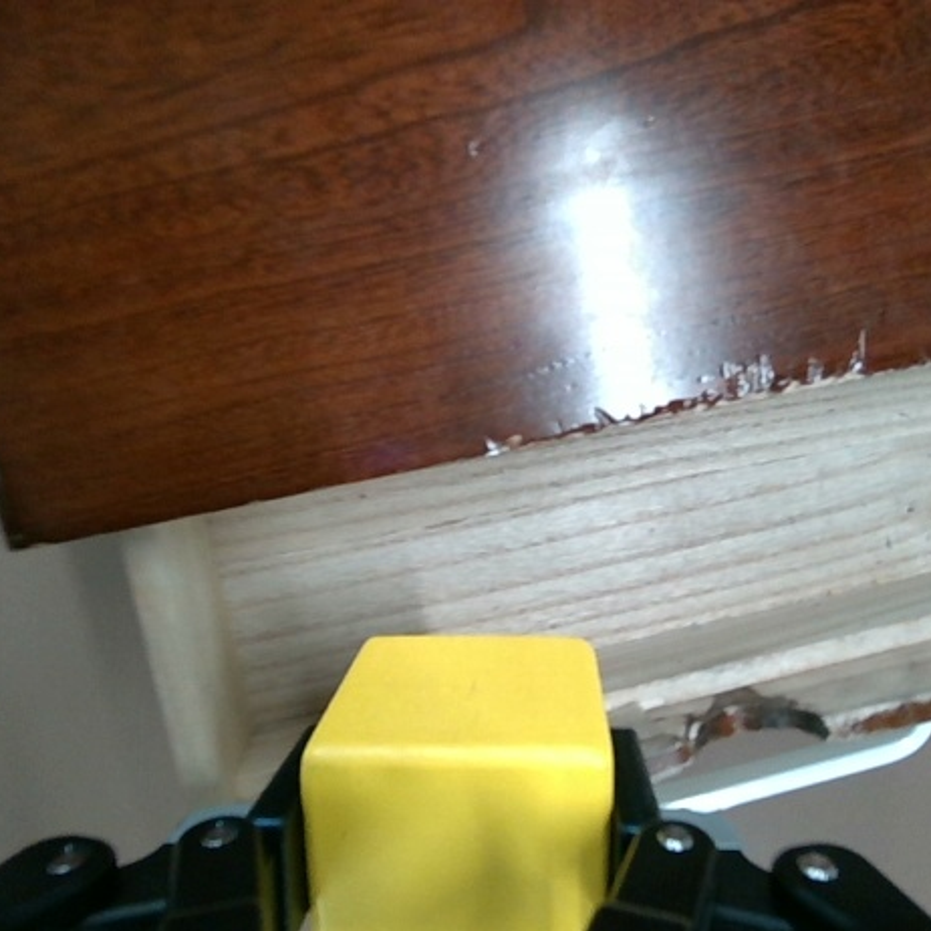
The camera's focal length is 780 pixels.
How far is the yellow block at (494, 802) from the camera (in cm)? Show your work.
Real span ~ 4.9 cm
Edge pixels: (305, 802), (611, 802)
Apparent span = 611 - 305 = 306 px
Depth = focal length * real span / apparent span = 780 * 4.9 / 306 = 12.5 cm
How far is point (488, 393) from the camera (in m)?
0.181
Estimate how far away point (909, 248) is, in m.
0.195
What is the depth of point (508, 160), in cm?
17.8
